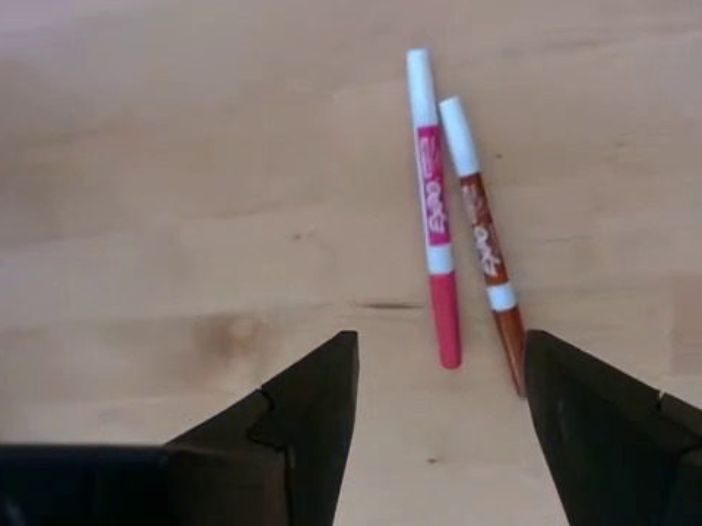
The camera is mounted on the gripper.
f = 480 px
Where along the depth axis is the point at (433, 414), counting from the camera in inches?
About 9 inches.
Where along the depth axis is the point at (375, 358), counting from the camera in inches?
About 9 inches.
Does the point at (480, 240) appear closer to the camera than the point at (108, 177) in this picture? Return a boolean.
True
